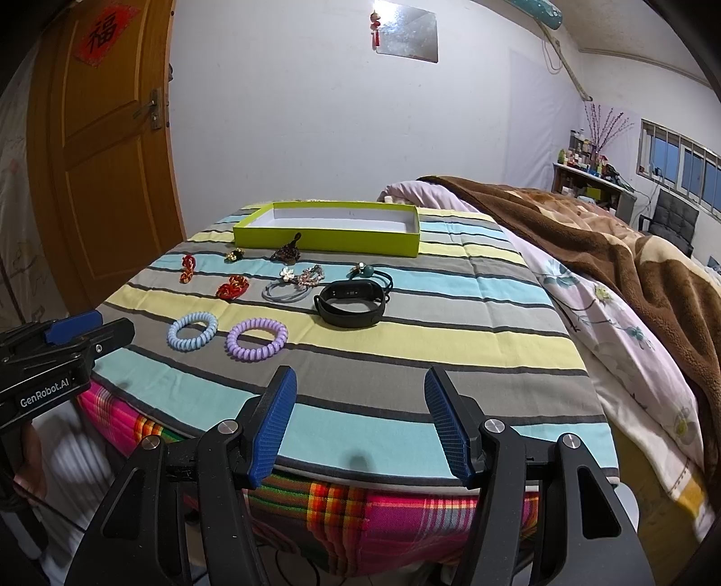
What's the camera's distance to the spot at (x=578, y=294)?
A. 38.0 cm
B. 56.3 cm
A
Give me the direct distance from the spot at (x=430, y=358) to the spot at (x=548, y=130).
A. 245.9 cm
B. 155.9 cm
A
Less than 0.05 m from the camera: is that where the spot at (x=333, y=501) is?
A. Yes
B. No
B
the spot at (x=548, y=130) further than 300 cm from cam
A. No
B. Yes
A
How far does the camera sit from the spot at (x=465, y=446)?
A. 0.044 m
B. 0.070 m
B
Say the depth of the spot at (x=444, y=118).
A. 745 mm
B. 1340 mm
B
